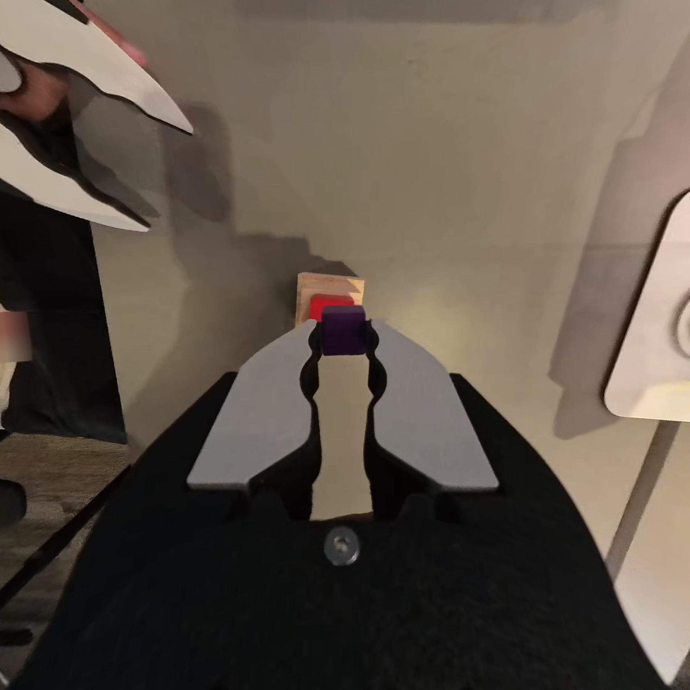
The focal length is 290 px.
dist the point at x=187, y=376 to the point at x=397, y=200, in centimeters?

26.1

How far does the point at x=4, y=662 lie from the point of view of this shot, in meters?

1.485

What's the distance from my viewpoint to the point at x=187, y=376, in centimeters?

29.1

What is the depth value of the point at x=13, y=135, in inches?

6.0

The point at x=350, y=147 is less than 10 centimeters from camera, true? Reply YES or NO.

NO

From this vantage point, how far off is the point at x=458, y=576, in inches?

1.8

